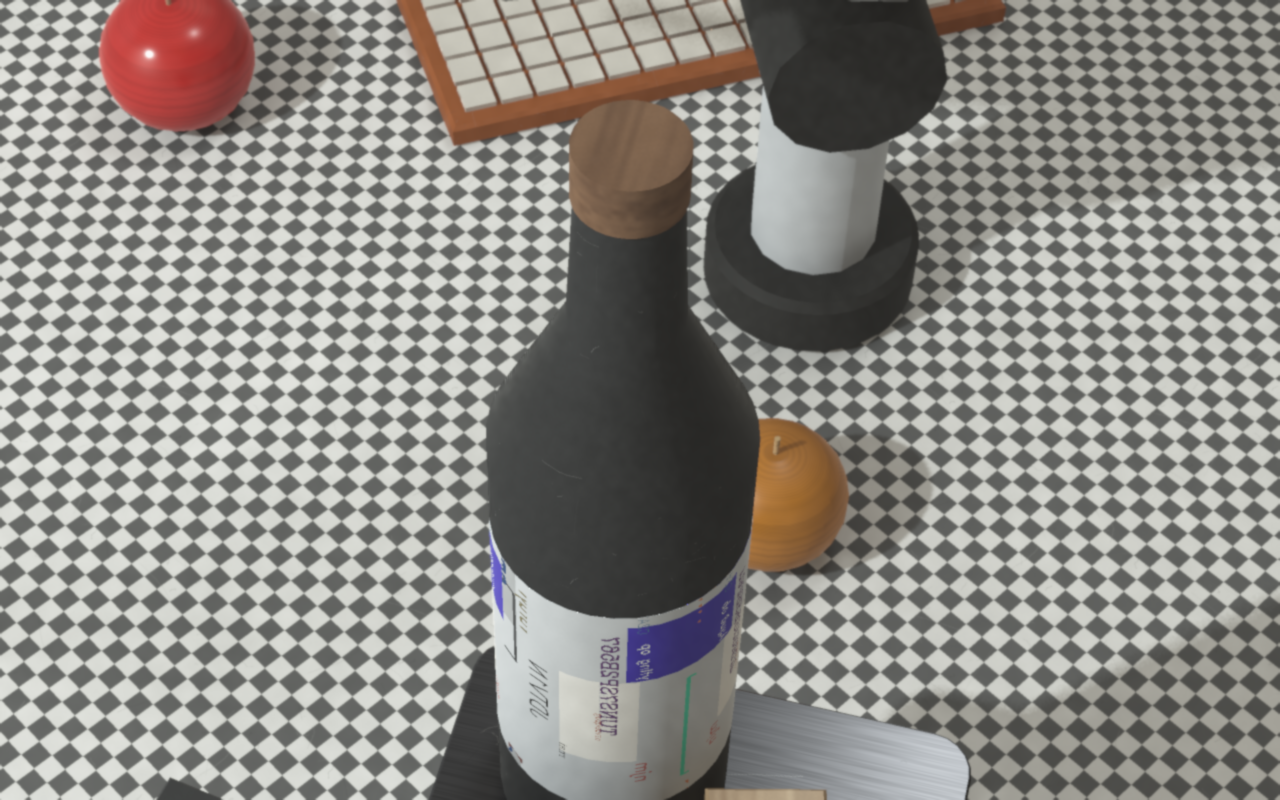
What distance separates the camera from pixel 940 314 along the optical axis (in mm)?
1195

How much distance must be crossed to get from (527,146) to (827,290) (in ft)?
0.626

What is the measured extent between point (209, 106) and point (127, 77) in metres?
0.042

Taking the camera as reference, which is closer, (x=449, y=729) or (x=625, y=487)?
(x=625, y=487)

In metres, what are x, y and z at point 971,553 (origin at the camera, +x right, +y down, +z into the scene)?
(0.148, 0.068, 1.111)

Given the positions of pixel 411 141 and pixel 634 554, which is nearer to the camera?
pixel 634 554

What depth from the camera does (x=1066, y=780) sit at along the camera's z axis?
1.042 metres

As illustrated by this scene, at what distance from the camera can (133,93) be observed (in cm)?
121.5

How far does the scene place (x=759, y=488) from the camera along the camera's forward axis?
1058 millimetres

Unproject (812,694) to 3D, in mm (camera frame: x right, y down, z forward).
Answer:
(74, 126, 1065)

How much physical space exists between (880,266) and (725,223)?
0.076 meters

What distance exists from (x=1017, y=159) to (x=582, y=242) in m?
0.682

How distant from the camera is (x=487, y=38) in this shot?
1.278m

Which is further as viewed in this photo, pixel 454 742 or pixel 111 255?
pixel 111 255

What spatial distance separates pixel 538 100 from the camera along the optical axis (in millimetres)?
1256

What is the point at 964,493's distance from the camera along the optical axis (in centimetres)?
113.1

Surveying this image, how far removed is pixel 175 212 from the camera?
1.224m
